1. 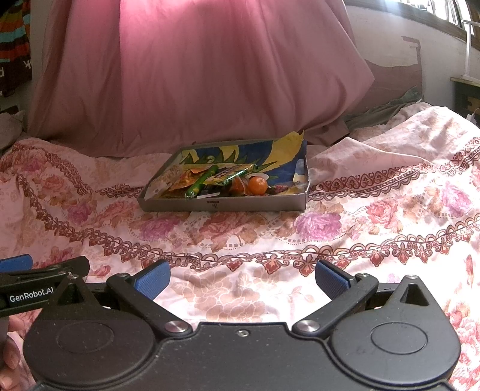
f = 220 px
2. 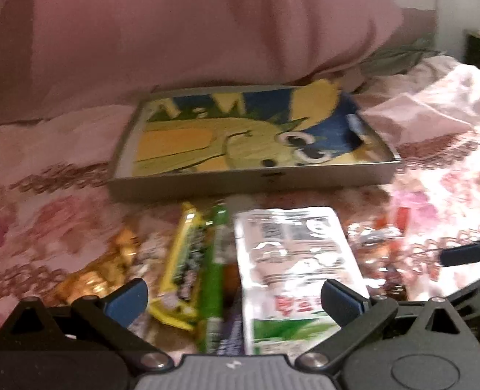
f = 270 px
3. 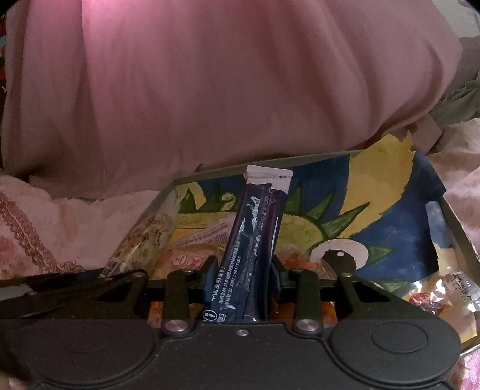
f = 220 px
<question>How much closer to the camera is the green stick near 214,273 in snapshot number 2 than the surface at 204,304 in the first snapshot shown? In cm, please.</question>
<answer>4.5</answer>
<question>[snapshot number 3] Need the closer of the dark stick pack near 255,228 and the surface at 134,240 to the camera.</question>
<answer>dark stick pack near 255,228</answer>
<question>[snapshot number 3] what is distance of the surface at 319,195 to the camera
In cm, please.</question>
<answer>26.4</answer>
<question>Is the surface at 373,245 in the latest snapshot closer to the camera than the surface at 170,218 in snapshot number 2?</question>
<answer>yep</answer>
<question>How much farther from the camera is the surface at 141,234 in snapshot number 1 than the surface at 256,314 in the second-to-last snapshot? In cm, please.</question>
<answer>22.6</answer>
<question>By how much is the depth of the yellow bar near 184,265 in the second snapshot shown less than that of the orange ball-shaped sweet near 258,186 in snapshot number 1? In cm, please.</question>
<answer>18.7</answer>
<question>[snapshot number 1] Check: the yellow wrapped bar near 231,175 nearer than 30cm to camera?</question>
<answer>nope</answer>
